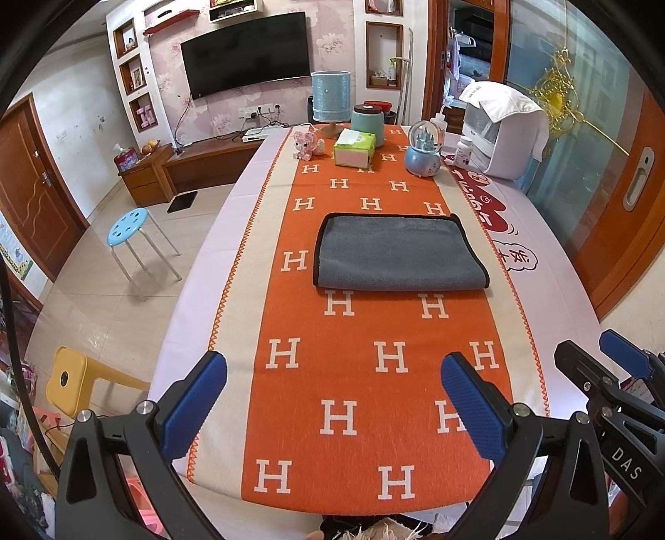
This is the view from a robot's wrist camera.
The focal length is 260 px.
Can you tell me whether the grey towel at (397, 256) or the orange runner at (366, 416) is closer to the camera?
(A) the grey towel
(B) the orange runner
(B) the orange runner

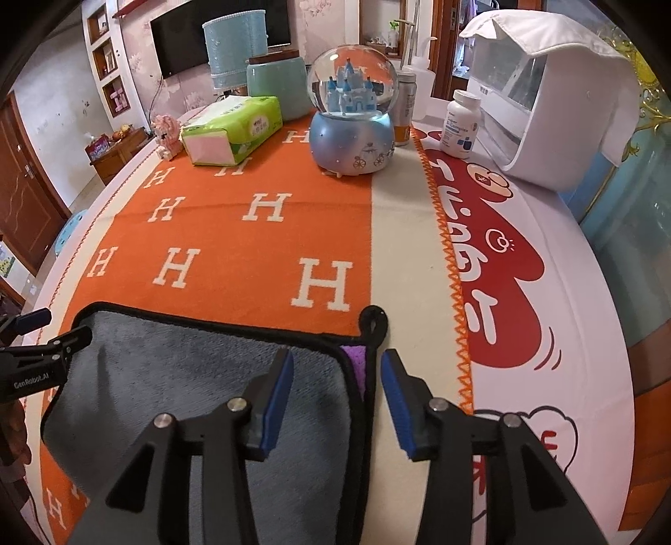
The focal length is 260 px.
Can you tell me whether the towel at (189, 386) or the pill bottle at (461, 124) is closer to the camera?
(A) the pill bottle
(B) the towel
(B) the towel

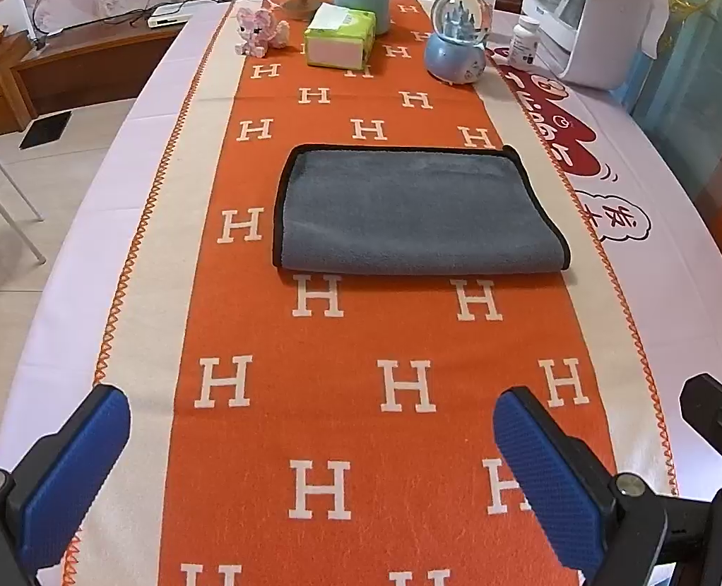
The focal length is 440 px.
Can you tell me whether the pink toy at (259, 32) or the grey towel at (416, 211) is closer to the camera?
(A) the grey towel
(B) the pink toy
(A) the grey towel

